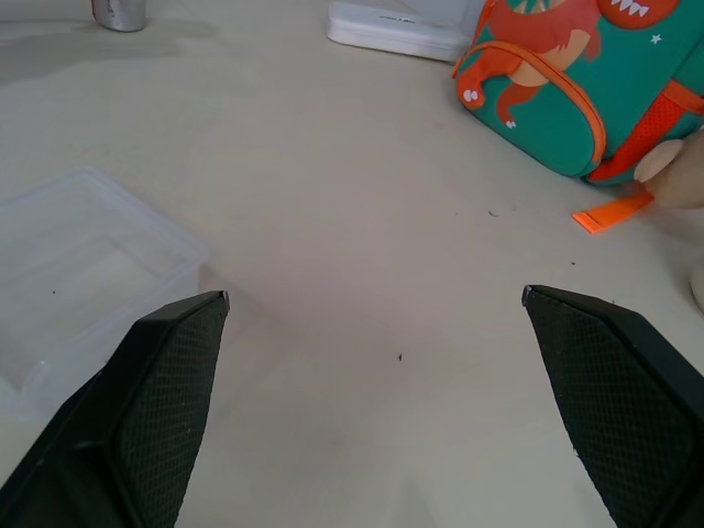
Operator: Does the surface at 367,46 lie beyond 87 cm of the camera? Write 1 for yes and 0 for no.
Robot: 0
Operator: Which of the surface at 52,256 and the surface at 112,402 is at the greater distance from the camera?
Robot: The surface at 52,256.
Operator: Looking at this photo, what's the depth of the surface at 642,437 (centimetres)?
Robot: Approximately 6.5 cm.
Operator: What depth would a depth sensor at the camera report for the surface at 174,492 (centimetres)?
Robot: Approximately 7.1 cm.
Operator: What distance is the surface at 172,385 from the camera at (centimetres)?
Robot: Approximately 7.1 cm.
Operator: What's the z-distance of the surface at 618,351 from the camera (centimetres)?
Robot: Approximately 7.0 cm.
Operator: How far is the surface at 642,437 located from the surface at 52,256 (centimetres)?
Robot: Approximately 29.3 cm.
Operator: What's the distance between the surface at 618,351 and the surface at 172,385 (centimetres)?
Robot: Approximately 7.3 cm.
